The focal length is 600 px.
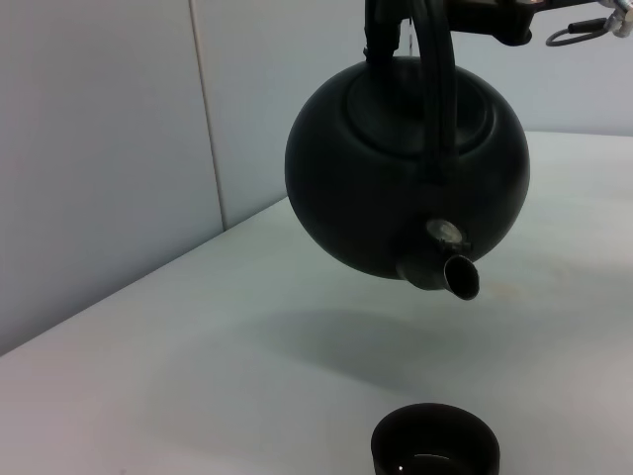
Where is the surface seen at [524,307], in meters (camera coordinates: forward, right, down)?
(0.385, 0.136, 0.043)

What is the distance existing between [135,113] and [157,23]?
7.0 cm

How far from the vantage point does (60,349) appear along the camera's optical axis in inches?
15.54

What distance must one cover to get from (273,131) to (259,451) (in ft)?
1.224

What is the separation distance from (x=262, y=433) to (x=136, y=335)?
13.9cm

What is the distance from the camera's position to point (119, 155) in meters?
0.453

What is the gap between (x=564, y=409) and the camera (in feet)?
0.971

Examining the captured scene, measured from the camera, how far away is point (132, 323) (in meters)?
0.418

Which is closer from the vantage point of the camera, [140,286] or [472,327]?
[472,327]

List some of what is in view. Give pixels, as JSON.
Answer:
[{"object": "thick black arched handle", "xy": [432, 74]}]

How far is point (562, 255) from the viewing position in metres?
0.446

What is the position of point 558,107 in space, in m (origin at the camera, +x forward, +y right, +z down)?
(0.748, 0.306, -0.164)

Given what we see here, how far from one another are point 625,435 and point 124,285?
0.358m

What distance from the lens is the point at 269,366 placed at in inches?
13.88

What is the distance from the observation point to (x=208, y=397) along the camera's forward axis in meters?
0.333

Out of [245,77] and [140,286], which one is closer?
[140,286]

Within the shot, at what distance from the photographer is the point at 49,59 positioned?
396mm

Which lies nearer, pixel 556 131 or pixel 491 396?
pixel 491 396
